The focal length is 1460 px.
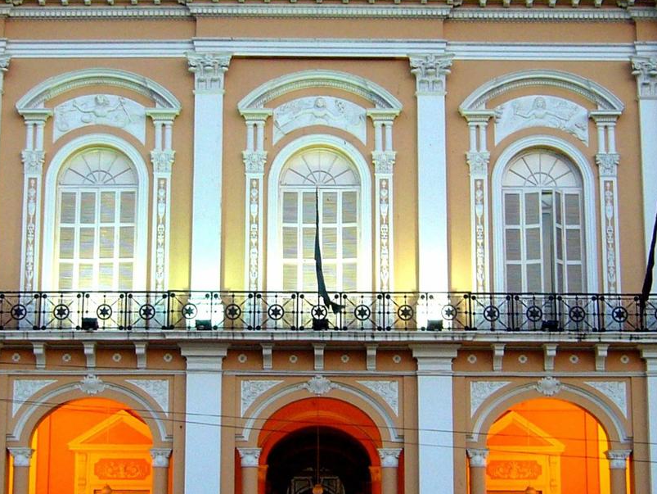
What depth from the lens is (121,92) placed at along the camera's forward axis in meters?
26.6

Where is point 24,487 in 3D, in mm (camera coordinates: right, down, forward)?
(-5248, 4157, 25393)

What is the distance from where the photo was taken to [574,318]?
83.7ft

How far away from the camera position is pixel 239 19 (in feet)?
86.9

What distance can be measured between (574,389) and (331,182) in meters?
5.69

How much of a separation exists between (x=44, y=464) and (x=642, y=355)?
11222mm

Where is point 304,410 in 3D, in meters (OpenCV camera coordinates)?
(-0.43, 2.96, 26.66)

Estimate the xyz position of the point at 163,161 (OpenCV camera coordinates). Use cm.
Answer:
(-296, -153, 2622)

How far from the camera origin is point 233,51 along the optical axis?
86.5ft

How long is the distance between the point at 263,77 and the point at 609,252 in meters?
6.97

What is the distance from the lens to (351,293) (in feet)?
83.4

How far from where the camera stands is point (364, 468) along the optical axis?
28.7 metres

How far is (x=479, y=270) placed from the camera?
26.0 meters

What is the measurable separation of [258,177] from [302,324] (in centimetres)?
280

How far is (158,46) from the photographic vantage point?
87.2ft

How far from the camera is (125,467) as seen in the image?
28.3 metres

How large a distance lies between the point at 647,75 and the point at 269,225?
739 centimetres

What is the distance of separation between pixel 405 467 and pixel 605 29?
8784mm
